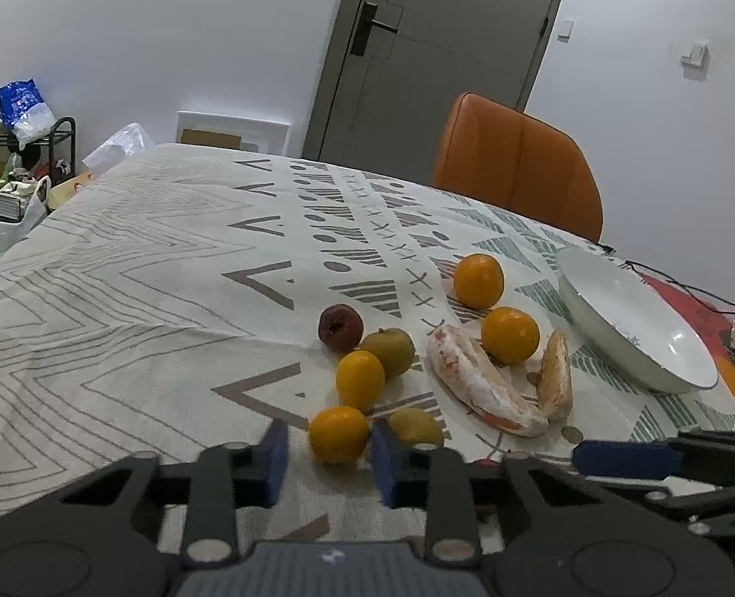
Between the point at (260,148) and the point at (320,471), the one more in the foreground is the point at (320,471).
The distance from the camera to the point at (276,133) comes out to one hundred fifty-four centimetres.
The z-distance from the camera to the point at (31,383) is fourteen centimetres.
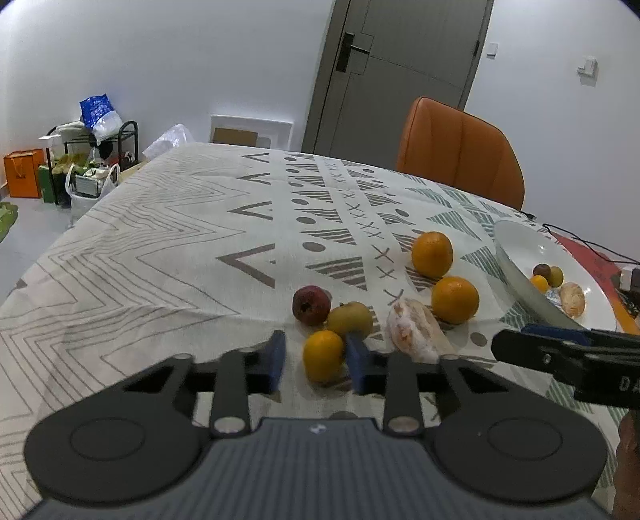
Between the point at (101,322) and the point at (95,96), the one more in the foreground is the point at (101,322).
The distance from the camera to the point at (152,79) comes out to one hundred twenty-one centimetres.
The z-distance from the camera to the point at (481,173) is seventy-five centimetres.
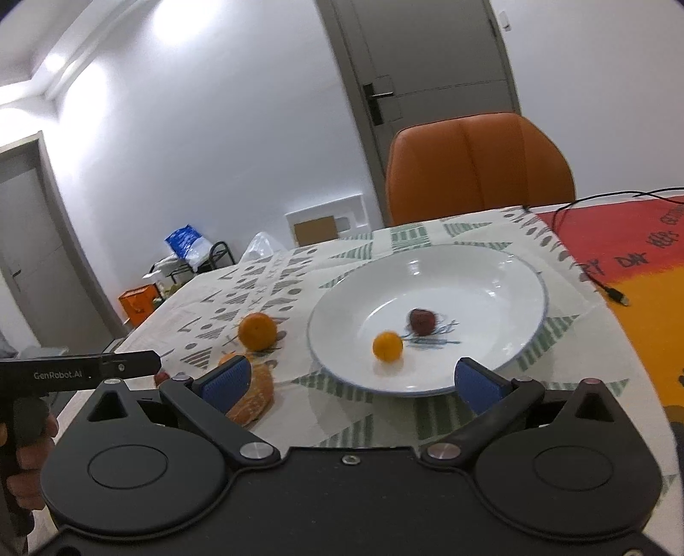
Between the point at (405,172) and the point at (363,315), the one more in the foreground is the point at (363,315).
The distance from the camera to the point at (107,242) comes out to two hundred nine centimetres.
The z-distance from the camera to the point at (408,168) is sixty-eight centimetres.
